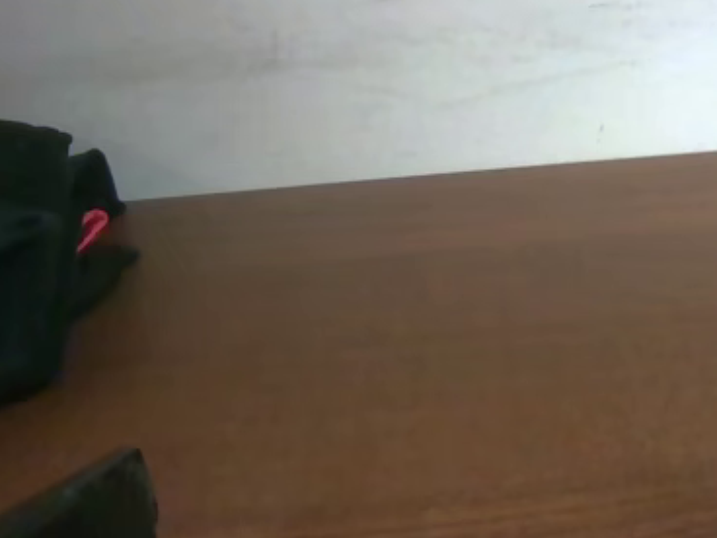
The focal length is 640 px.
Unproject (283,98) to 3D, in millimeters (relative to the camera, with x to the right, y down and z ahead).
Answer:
(-68, -161, 612)

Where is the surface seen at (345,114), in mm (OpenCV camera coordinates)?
(-10, -148, 611)

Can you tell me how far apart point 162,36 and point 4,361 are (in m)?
0.332

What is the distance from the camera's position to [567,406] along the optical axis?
0.331m

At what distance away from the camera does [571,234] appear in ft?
1.584

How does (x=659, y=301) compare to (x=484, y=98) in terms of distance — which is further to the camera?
(x=484, y=98)

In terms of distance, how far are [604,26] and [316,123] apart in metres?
0.283

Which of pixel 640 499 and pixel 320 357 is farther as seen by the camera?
pixel 320 357

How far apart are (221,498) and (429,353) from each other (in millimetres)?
140

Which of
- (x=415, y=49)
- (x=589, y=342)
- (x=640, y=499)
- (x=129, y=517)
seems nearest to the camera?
(x=129, y=517)

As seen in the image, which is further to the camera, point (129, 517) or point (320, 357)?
point (320, 357)

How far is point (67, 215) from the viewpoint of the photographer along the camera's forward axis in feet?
1.509

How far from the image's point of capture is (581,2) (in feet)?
1.726

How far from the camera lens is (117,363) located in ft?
1.442

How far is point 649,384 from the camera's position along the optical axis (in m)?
0.333

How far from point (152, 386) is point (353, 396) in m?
0.127

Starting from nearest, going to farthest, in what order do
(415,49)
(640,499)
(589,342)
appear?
1. (640,499)
2. (589,342)
3. (415,49)

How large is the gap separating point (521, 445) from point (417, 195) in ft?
1.035

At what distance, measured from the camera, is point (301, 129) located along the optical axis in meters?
0.625

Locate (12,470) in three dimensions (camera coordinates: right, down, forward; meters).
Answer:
(-0.180, 0.106, 0.370)

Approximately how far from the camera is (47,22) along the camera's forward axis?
0.611m

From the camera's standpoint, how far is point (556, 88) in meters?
0.567

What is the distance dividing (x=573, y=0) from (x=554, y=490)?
42.6 centimetres
